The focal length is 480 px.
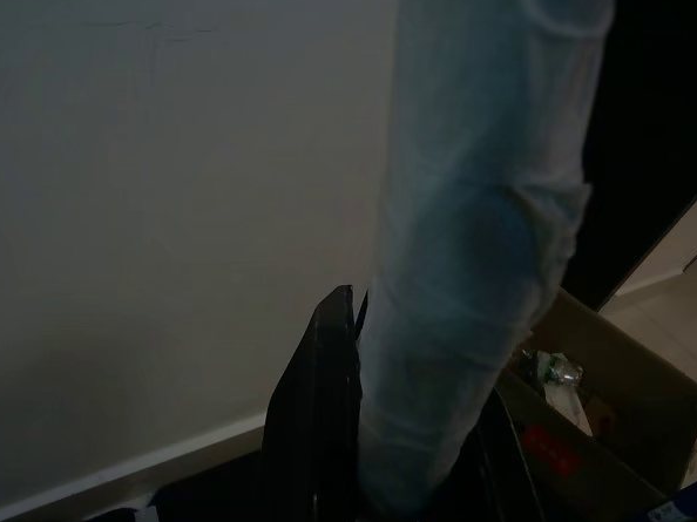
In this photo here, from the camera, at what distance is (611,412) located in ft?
3.151

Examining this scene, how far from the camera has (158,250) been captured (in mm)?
405

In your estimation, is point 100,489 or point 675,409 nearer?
point 100,489

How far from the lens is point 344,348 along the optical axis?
0.075 metres

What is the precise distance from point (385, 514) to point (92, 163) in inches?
13.10

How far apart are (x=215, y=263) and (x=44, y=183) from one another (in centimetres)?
16.0

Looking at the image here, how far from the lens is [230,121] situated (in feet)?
1.165

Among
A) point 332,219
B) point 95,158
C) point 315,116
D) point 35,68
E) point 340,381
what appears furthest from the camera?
point 332,219

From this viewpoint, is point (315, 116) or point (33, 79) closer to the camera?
point (33, 79)

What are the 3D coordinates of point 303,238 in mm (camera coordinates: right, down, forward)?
(-46, -22, 480)

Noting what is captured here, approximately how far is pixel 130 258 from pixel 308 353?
0.367 meters

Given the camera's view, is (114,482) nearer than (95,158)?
No

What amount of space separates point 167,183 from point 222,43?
0.374ft

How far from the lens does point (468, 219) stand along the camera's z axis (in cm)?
5.9

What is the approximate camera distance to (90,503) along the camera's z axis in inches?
23.82

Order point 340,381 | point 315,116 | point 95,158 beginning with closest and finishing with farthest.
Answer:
point 340,381
point 95,158
point 315,116

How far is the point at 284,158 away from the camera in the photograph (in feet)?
1.322

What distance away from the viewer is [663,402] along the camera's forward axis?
888 millimetres

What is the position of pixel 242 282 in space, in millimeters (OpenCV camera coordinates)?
(-107, 22, 479)

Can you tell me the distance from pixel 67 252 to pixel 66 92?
13.2 cm

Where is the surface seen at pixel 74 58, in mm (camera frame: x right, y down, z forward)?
(-161, -119, 277)

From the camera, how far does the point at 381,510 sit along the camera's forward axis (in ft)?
0.222

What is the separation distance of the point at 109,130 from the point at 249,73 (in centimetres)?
10.2
